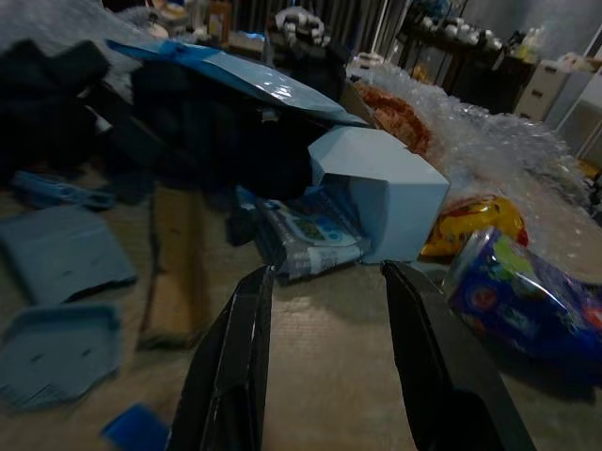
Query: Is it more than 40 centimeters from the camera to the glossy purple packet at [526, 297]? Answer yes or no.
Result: No
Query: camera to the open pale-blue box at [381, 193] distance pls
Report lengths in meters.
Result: 0.240 meters
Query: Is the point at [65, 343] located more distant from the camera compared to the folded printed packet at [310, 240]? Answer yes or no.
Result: No
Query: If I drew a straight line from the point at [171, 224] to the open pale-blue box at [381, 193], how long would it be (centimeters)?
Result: 13.9 centimeters
